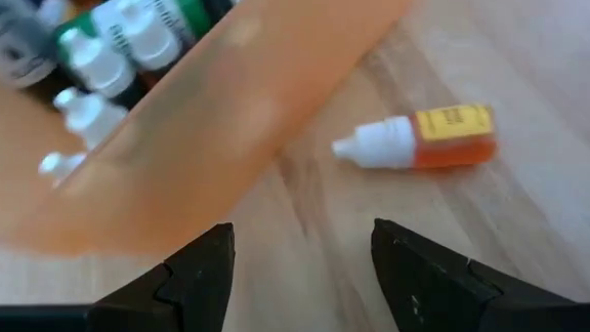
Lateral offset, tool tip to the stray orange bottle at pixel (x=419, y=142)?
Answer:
From here, 1.4 inches right.
